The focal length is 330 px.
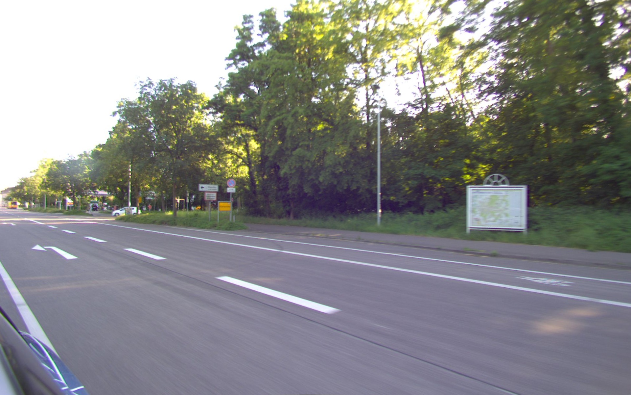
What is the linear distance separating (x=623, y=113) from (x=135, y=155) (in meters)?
29.8

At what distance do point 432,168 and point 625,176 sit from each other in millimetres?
8835

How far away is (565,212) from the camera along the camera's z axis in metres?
15.3

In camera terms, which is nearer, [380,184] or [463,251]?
[463,251]

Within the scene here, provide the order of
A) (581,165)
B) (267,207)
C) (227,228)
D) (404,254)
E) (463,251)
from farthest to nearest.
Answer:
(267,207), (227,228), (581,165), (463,251), (404,254)

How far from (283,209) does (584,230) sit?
2293 cm

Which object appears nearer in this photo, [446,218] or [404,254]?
[404,254]

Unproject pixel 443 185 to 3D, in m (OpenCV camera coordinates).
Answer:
(9.65, -0.79, 23.78)

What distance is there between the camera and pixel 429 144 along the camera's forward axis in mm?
21289

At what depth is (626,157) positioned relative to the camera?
48.5 feet

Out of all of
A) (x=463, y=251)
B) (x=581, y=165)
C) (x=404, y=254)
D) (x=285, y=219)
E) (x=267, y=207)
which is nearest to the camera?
(x=404, y=254)

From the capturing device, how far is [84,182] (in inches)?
2179

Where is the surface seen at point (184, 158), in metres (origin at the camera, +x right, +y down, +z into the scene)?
(-10.93, -3.18, 28.36)

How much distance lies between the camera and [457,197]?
902 inches

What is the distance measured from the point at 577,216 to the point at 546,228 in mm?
1292

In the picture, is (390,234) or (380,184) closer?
(390,234)

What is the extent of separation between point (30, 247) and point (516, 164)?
2502 cm

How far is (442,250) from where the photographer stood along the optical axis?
1291 cm

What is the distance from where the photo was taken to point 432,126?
20708 mm

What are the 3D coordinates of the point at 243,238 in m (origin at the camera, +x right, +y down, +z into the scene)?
(-3.34, 2.05, 16.30)

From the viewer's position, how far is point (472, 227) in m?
15.7

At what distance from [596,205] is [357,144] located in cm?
1423

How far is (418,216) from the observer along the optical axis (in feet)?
66.8
